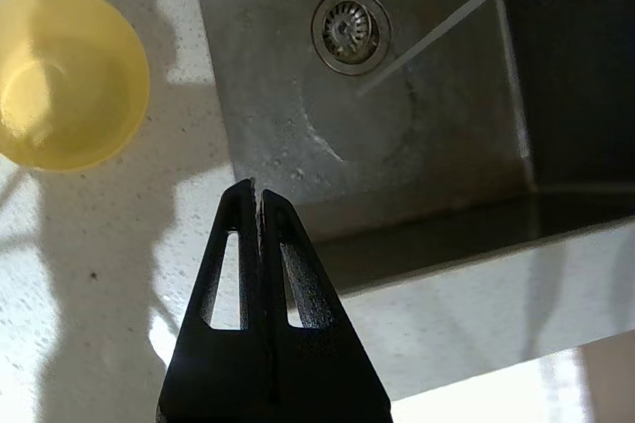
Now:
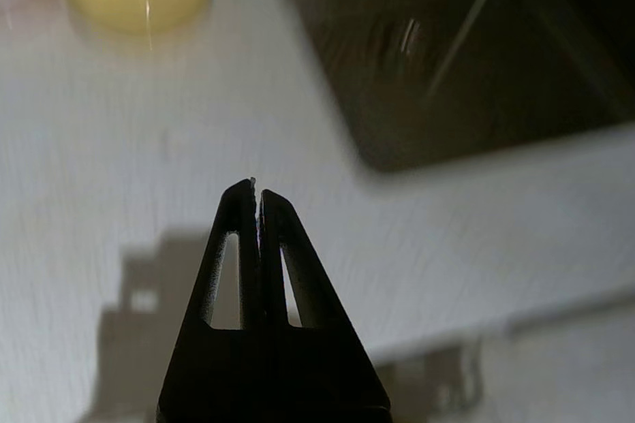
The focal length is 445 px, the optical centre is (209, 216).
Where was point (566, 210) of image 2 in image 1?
[399, 341]
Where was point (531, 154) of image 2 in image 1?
[389, 293]
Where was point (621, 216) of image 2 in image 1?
[433, 345]
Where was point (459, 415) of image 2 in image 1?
out of view
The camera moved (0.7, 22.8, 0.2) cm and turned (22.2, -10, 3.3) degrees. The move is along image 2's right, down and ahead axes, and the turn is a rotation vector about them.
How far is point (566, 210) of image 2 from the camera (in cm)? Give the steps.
Same point in image 1: (399, 341)
Lens distortion: small
With the camera's turn undone = (399, 341) rotated by (-22.2, 10, -3.3) degrees = (575, 574)
Disparity in y = 574 − 210 = 364 px
Pixels from centre = 574 − 216 = 358 px
Depth = (focal length × move down − pixels from centre × move ahead) ÷ disparity = (445 × 22.8 − 358 × 0.2) ÷ 364 = (10146 − 71.6) ÷ 364 = 10074.4 ÷ 364 = 27.7 cm
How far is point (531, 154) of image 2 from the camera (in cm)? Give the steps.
Same point in image 1: (389, 293)
Lens distortion: small
With the camera's turn undone = (389, 293) rotated by (-22.2, 10, -3.3) degrees = (540, 498)
Disparity in y = 498 − 154 = 344 px
Pixels from centre = 498 − 216 = 282 px
Depth = (focal length × move down − pixels from centre × move ahead) ÷ disparity = (445 × 22.8 − 282 × 0.2) ÷ 344 = (10146 − 56.4) ÷ 344 = 10089.6 ÷ 344 = 29.3 cm
